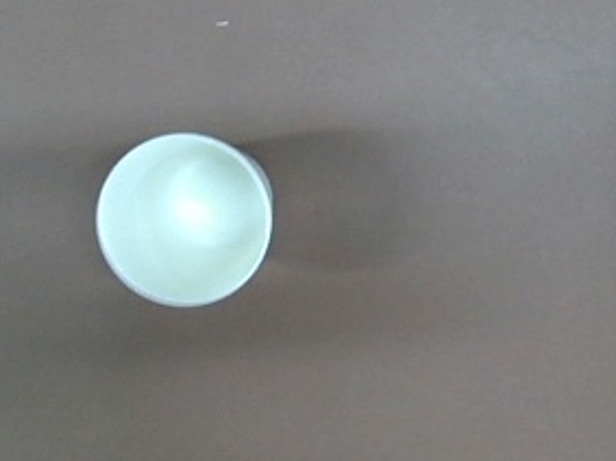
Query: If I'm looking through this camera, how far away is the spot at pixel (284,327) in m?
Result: 0.469 metres
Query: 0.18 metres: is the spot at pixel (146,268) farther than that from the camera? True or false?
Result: true
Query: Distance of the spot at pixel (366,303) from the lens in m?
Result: 0.462 metres
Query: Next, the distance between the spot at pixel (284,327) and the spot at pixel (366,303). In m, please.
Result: 0.047 metres
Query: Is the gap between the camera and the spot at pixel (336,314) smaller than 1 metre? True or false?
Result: true
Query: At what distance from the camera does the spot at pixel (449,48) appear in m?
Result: 0.437 metres
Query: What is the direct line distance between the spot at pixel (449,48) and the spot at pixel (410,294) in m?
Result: 0.134 metres
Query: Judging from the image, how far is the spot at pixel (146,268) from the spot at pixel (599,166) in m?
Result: 0.238 metres
